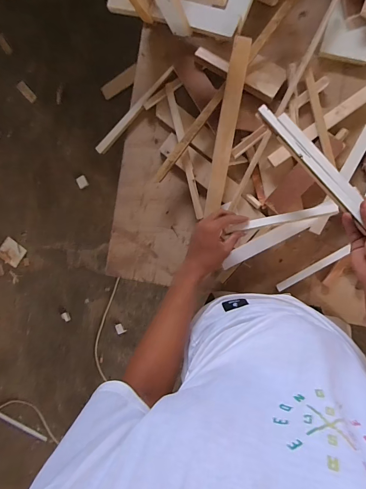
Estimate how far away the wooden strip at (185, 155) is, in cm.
66.3
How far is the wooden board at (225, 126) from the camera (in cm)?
62.5
